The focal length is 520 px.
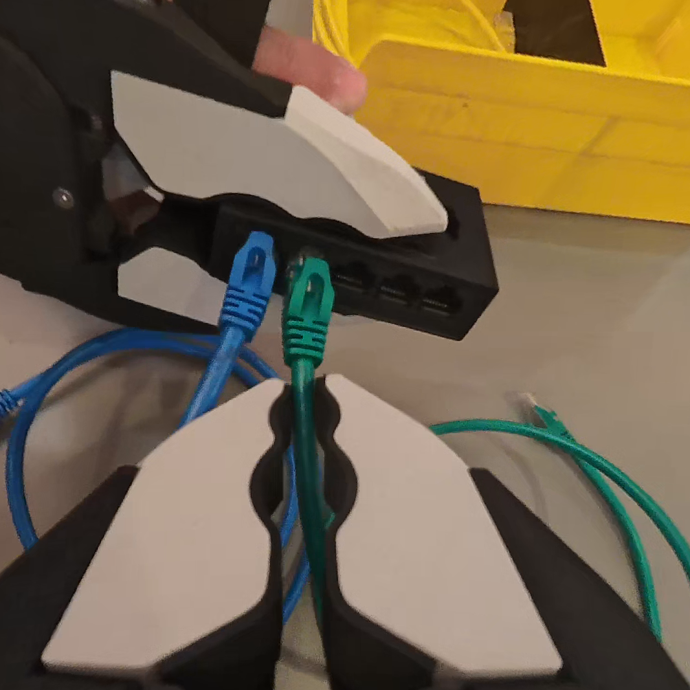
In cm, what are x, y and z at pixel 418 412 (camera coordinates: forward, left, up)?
(28.8, -3.9, -4.1)

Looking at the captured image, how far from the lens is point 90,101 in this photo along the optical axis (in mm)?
130

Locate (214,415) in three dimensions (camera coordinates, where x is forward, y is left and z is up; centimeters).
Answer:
(10.5, 2.7, -1.6)

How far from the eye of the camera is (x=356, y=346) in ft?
0.982

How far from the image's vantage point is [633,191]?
1.185 ft

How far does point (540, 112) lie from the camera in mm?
299

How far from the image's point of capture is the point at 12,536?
0.213 metres

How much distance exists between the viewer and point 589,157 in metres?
0.332

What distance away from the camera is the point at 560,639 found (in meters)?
0.064

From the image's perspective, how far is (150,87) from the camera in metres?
0.127

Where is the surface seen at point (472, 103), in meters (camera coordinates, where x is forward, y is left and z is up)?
(0.292, -0.062, 0.117)

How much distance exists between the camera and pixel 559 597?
0.228 feet
